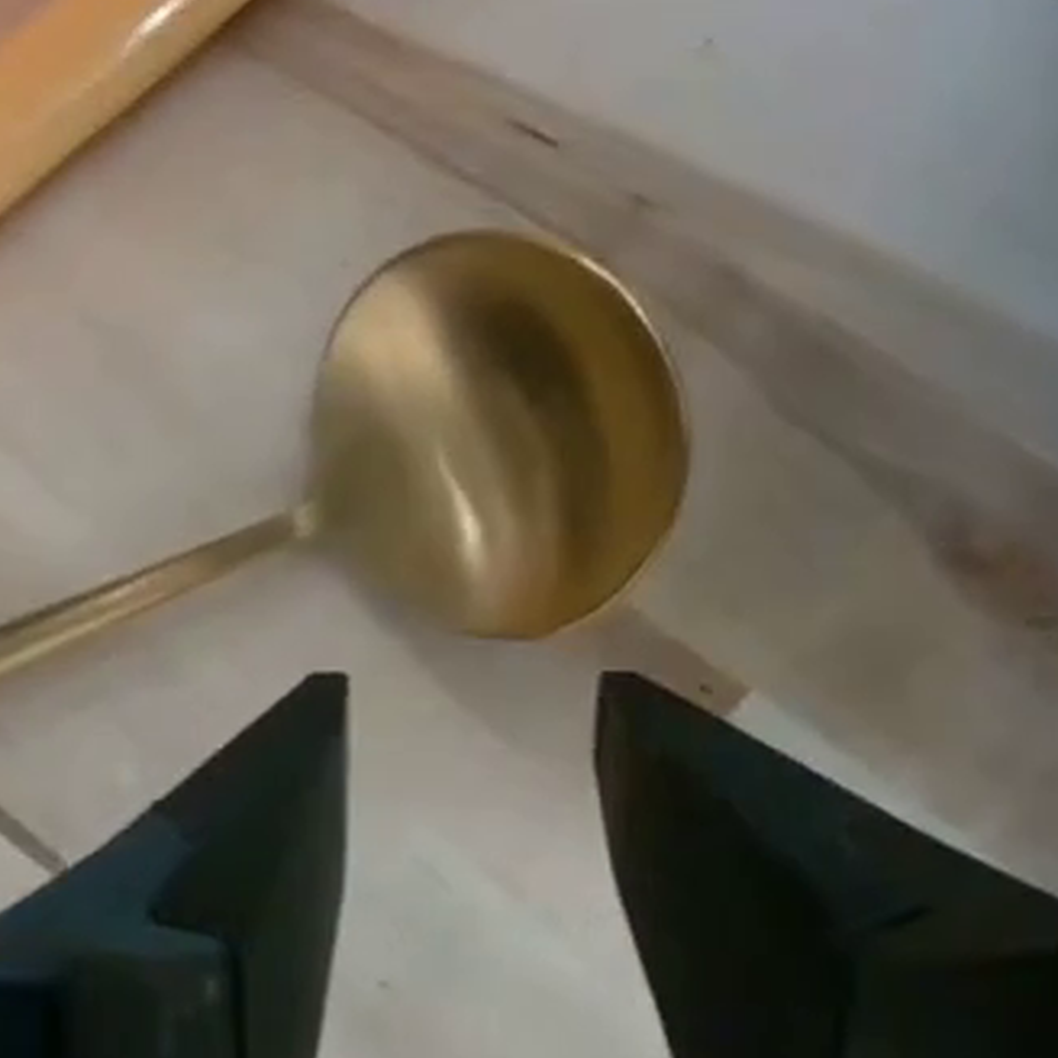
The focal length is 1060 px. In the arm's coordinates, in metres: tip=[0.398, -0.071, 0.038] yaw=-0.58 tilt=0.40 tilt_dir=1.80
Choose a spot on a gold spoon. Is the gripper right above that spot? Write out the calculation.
Gold spoon: pixel (501, 440)
Going straight down, the gripper lands at: (551, 660)
Gap right in the picture ≈ -0.003 m
Gap up in the picture ≈ 0.029 m
Picture right, in the arm's axes = (cos(yaw), sin(yaw)) = (cos(-0.58), sin(-0.58)) = (0.836, -0.548)
Picture up, in the arm's axes = (-sin(yaw), cos(yaw)) = (0.548, 0.836)
Move = gap right · picture right + gap up · picture up = -0.003 · (0.836, -0.548) + 0.029 · (0.548, 0.836) = (0.013, 0.026) m
Target = tip + move = (0.398, -0.071) + (0.013, 0.026) = (0.411, -0.045) m
Distance to move = √(0.013² + 0.026²) = 0.029 m
Lined up (within 0.02 m)? 0.029 ≥ 0.02, so no
